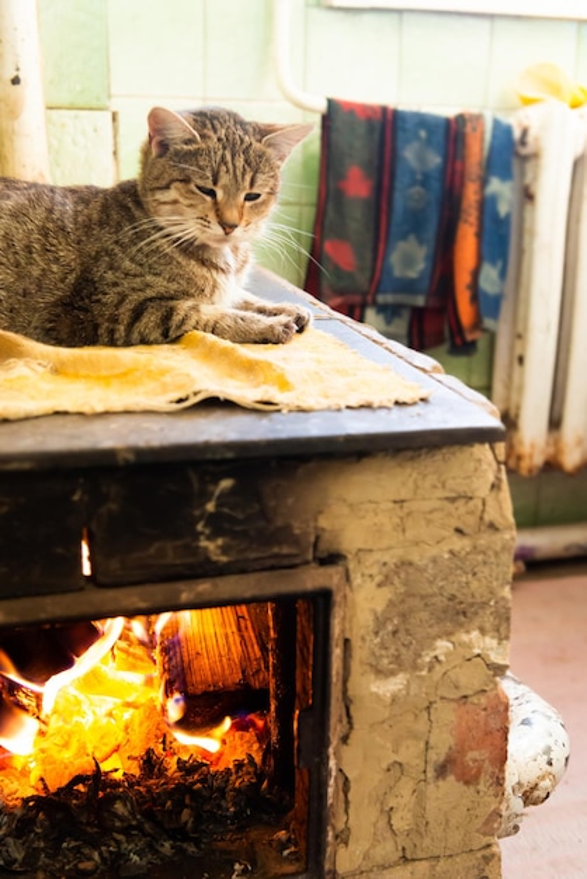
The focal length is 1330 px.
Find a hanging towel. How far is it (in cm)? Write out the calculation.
Position in the image: (443, 261)
Opposite edges: (426, 348), (454, 121)
Apparent size = sqrt((454 - 426)^2 + (348 - 121)^2) = 229 px
Real size: about 34.6 cm
Distance from the camera = focal length * real size / apparent size = 1330 * 34.6 / 229 = 201.0 cm
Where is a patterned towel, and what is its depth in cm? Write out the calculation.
Position in the image: (413, 222)
Opposite edges: (393, 110), (433, 346)
Apparent size = sqrt((433 - 393)^2 + (346 - 110)^2) = 239 px
Real size: about 34.9 cm
Distance from the camera = focal length * real size / apparent size = 1330 * 34.9 / 239 = 194.2 cm
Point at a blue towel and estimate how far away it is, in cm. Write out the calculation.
Position in the image: (495, 221)
Opposite edges: (489, 327), (500, 120)
Apparent size = sqrt((500 - 489)^2 + (327 - 120)^2) = 207 px
Real size: about 30.6 cm
Distance from the camera = focal length * real size / apparent size = 1330 * 30.6 / 207 = 196.6 cm
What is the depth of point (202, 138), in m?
1.446
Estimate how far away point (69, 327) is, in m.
1.417
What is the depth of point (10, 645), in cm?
136.3
